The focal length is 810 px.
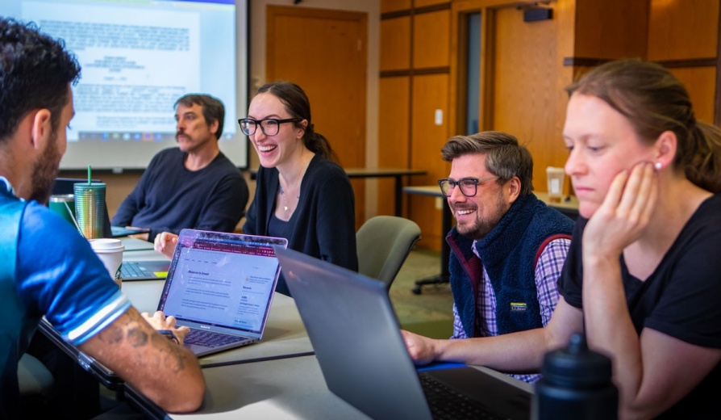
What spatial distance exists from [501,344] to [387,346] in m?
0.58

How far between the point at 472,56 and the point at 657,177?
19.1ft

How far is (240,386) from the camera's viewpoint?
4.87 feet

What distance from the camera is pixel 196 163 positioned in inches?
152

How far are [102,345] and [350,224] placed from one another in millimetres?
1345

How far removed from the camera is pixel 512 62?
6.46 meters

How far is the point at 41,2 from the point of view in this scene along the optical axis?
5.93 metres

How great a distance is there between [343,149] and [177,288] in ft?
19.7

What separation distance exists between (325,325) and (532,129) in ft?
17.2

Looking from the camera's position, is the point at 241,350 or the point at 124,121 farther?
the point at 124,121

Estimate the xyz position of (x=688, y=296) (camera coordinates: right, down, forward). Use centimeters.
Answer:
(50, 13, 123)

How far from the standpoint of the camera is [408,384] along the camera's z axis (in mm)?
1136

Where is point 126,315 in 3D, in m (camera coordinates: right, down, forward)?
(-0.37, 0.17, 1.27)

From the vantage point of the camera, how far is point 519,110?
6.40m

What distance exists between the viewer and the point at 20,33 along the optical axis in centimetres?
130

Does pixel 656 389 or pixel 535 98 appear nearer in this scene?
pixel 656 389

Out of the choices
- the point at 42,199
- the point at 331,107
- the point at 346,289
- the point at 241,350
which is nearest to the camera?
the point at 346,289

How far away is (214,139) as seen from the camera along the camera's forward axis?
12.8ft

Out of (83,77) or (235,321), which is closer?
(235,321)

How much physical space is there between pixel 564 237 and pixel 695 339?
0.64 m

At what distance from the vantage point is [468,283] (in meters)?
2.02

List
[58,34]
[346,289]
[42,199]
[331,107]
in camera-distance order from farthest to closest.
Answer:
[331,107]
[58,34]
[42,199]
[346,289]

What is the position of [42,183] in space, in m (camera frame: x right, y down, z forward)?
(-0.53, -0.04, 1.34)
